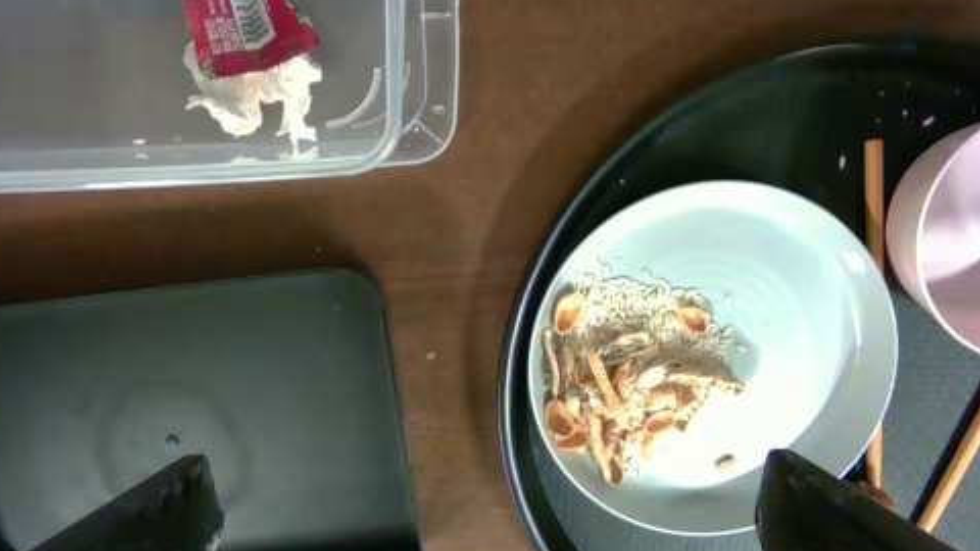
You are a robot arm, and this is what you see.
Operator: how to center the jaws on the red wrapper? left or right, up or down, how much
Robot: Left by 10.8 centimetres, up by 3.4 centimetres.
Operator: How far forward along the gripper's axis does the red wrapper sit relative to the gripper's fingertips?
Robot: Approximately 23.5 centimetres.
